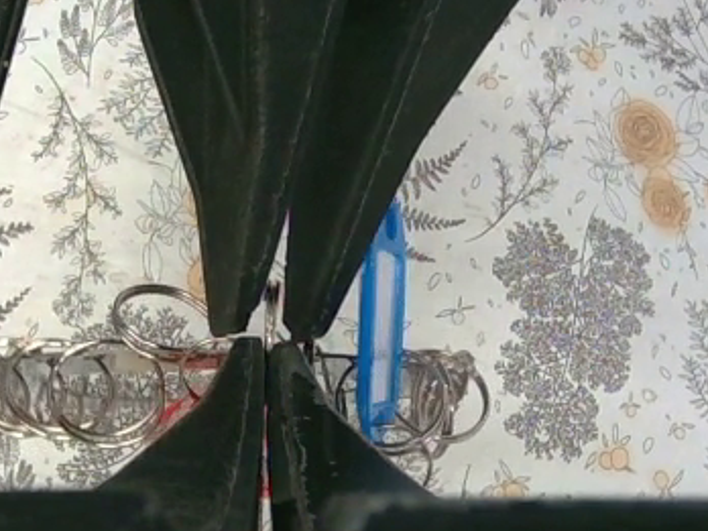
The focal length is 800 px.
The point at x=662, y=9 closer than the point at x=149, y=180? -> No.
the depth at the point at x=257, y=363? I need it in meters. Digits only. -> 0.129
Can you see whether the point at x=212, y=66 or the point at x=668, y=281 is farther from the camera? -> point at x=668, y=281
Could you tell me how far apart the point at x=662, y=9 and the point at x=149, y=180 really are? I need it in meters. Digits only. -> 0.321
What depth does the camera see the point at x=108, y=29 at? I need it in meters. Digits only. -> 0.380
Would the point at x=532, y=322 be more than 0.5 meters from the camera in this shot? -> No.
